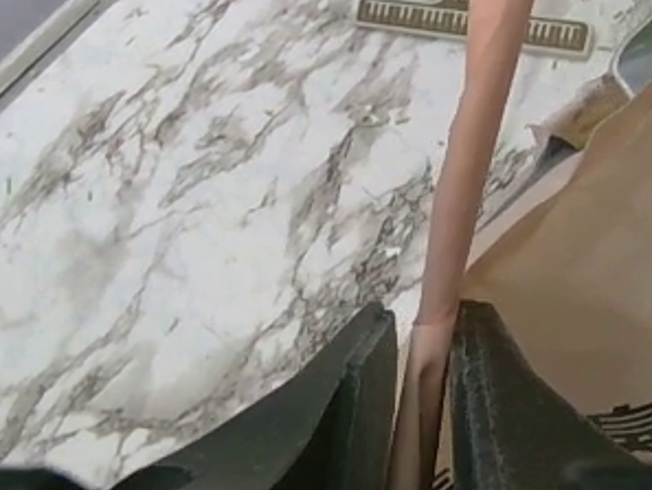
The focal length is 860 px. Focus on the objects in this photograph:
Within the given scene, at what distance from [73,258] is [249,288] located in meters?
0.122

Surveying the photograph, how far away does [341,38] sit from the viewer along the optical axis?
0.529 metres

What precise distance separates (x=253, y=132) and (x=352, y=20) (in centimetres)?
9.3

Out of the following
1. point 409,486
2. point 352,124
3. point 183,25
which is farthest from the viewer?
point 183,25

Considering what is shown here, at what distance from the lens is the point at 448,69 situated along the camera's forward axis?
19.19 inches

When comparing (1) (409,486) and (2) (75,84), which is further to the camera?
(2) (75,84)

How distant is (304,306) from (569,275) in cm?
30.8

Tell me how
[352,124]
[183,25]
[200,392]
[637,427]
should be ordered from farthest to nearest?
[183,25]
[352,124]
[200,392]
[637,427]

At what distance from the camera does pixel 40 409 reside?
0.496m

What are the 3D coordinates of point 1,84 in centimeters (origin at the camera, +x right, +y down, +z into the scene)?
(-22.6, -11.4, 64.3)

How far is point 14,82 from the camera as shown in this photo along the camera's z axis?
25.46 inches

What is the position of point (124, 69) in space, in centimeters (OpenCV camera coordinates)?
(-13.1, -11.6, 59.0)

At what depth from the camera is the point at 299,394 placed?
0.331 feet

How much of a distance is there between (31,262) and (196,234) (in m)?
0.109

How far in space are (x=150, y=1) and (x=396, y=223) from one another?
270 millimetres

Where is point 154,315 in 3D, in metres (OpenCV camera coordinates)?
(-0.092, 0.038, 0.493)

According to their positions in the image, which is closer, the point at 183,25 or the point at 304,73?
the point at 304,73

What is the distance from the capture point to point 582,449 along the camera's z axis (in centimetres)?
8.1

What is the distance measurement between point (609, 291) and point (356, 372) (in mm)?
73

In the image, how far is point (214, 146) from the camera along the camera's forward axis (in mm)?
530

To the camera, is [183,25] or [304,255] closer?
[304,255]

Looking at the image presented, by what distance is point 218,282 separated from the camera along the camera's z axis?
1.595ft

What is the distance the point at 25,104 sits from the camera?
0.610 m
